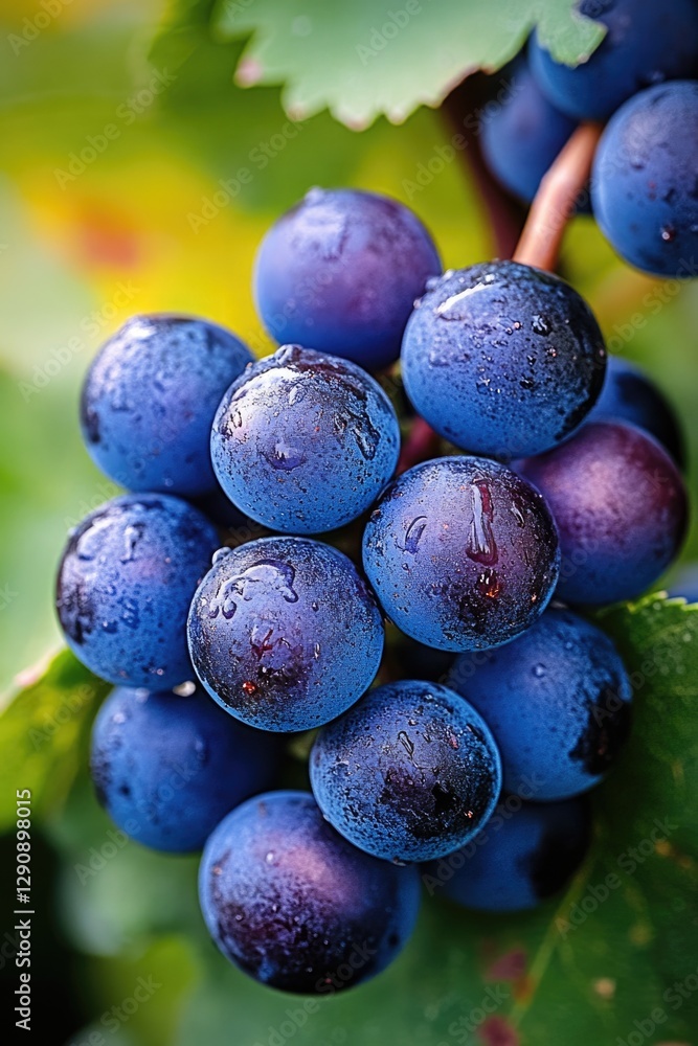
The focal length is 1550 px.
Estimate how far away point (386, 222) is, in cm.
11.6
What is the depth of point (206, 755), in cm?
11.5
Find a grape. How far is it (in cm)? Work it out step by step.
Location: (301, 899)
Edges: (207, 842), (396, 955)
Span in pixels = sqrt((396 - 207)^2 + (955 - 842)^2) = 220 px
True span: about 1.5 cm
Depth = focal length * true span / span in pixels = 1550 * 1.5 / 220 = 10.6 cm
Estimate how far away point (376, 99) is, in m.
0.126
